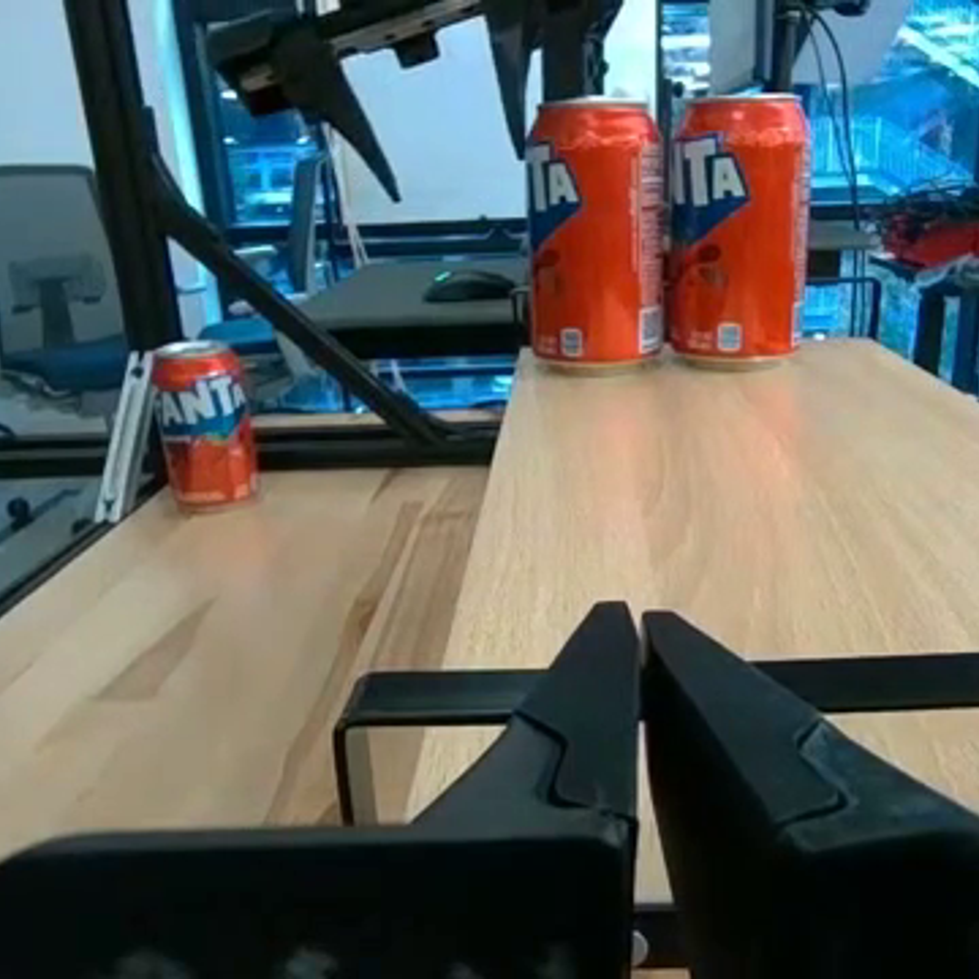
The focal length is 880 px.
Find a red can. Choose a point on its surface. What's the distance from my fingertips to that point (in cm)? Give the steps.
Where the fingertips would meet: pixel (655, 641), depth ≈ 10.9 cm
Red can: pixel (202, 409), depth ≈ 67.1 cm
Forward = object depth - fingertip depth = 67.1 - 10.9 = 56.2 cm
Right of the fingertips ≈ -29.2 cm
Down from the fingertips ≈ -8.2 cm
Straight-line distance = √(forward² + right² + down²) = √(56.2² + (-29.2)² + (-8.2)²) = 63.9 cm
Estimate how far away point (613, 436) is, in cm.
33.2
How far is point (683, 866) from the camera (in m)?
0.082
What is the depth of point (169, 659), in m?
0.476
